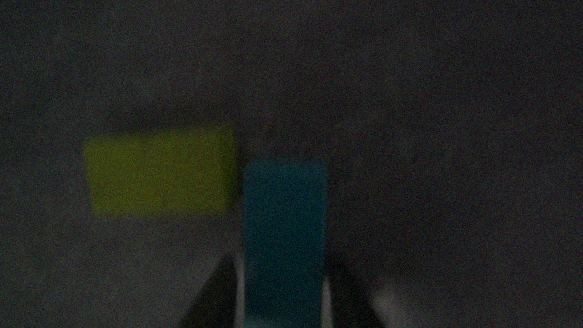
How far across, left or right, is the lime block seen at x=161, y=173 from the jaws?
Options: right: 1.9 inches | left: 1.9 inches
left: 1.9 inches

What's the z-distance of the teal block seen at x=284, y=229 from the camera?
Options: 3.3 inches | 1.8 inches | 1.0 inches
3.3 inches

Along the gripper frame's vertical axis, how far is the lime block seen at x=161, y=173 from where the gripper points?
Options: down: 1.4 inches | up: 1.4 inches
up: 1.4 inches

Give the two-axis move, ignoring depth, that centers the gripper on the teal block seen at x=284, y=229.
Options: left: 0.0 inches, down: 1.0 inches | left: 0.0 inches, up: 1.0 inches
left: 0.0 inches, up: 1.0 inches

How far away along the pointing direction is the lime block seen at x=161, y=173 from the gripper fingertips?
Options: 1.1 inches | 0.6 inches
0.6 inches

